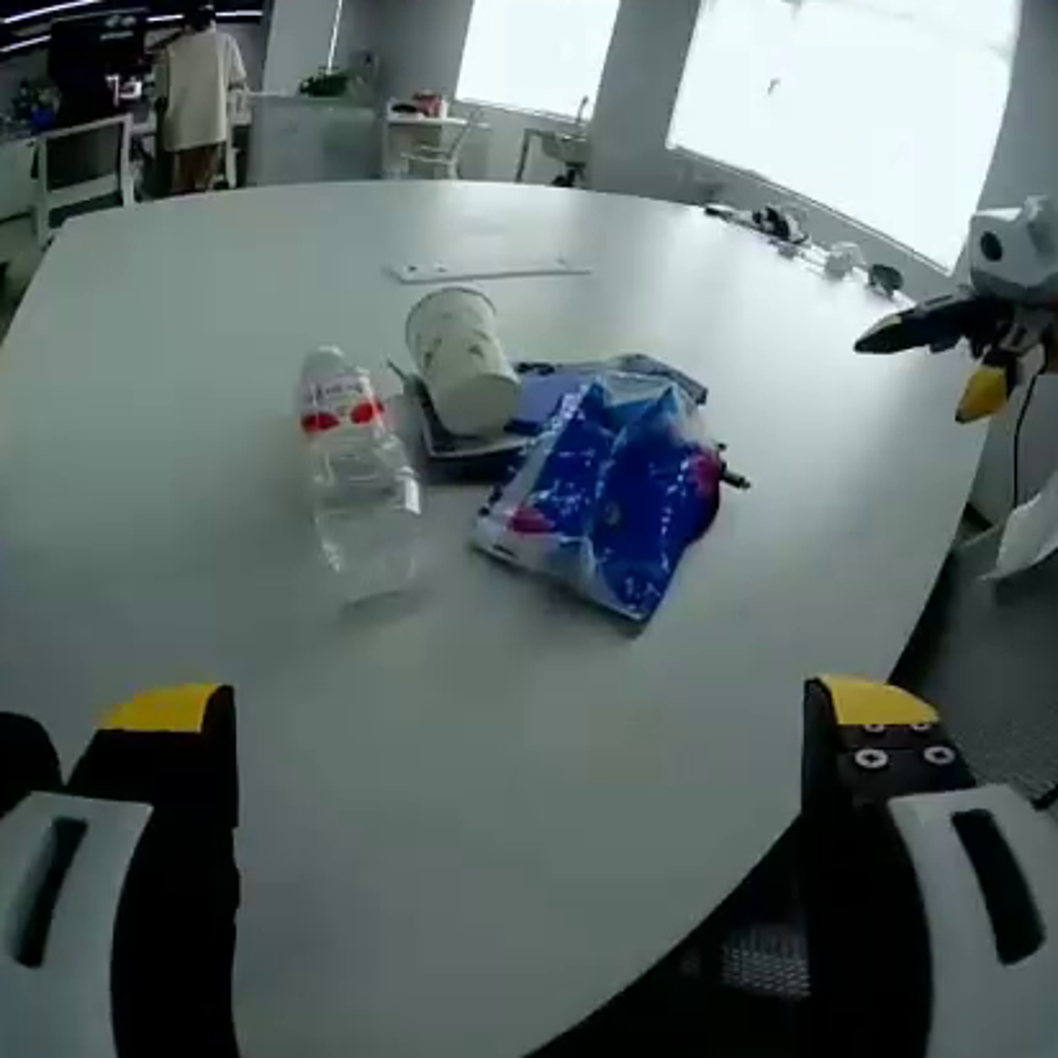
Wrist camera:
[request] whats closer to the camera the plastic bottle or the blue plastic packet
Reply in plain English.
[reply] Looks like the plastic bottle.
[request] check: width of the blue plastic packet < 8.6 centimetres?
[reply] no
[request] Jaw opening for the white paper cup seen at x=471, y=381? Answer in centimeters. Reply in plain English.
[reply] 5.0 centimetres wide.
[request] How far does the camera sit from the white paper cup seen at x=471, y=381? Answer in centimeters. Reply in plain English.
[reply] About 31.2 centimetres.
